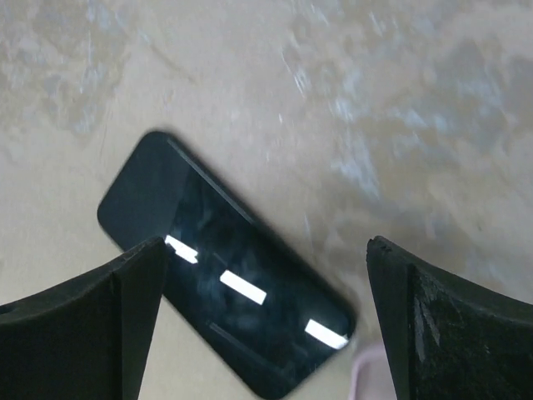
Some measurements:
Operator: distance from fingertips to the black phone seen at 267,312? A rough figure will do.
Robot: 0.05 meters
